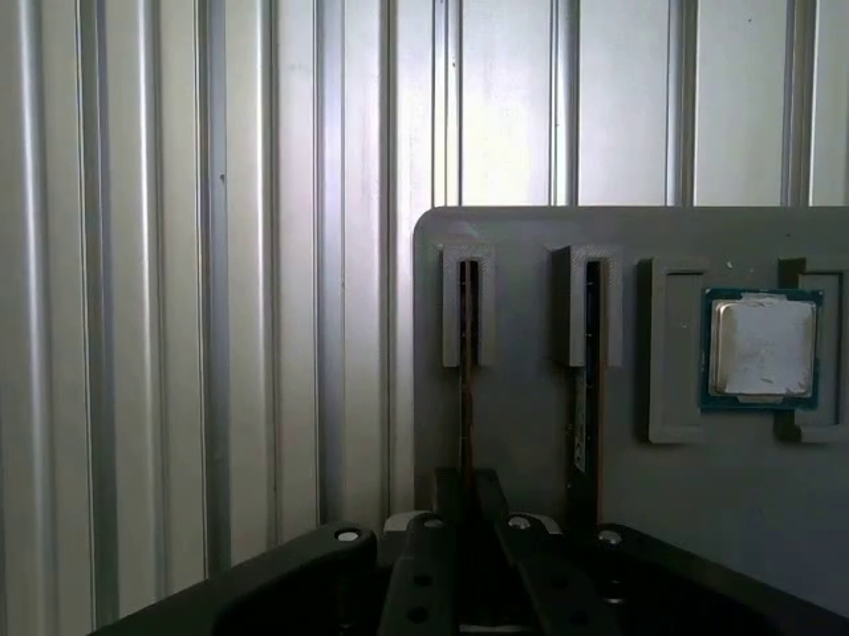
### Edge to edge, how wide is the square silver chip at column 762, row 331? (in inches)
1.2 in.

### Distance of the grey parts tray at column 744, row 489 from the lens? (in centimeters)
17.2 cm.

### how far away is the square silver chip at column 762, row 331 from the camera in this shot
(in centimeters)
15.8 cm.

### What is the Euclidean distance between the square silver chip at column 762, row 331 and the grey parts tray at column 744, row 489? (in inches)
2.2 in.

